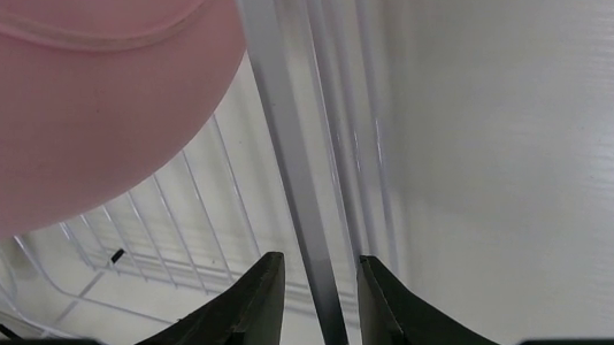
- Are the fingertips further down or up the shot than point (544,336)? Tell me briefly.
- The fingertips are further up in the shot.
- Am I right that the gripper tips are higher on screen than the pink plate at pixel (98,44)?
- No.
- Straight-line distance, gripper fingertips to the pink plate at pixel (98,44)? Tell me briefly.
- I'd put it at 9.3 centimetres.
